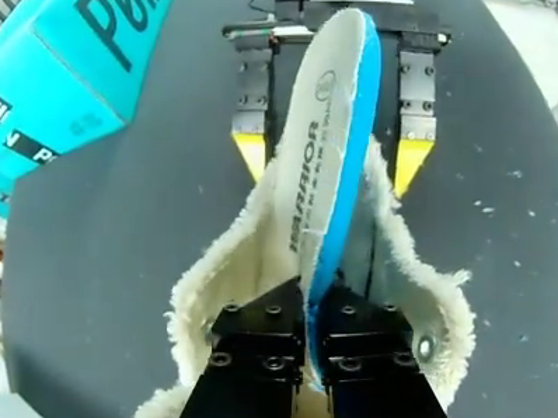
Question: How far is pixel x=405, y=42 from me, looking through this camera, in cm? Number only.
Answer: 12.9

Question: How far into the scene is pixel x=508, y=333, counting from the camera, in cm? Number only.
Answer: 13.8

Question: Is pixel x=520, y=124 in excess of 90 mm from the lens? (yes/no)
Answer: yes

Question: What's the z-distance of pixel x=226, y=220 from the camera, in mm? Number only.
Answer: 211

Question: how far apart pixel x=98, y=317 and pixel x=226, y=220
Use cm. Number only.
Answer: 15.5

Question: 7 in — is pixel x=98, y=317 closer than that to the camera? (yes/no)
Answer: no

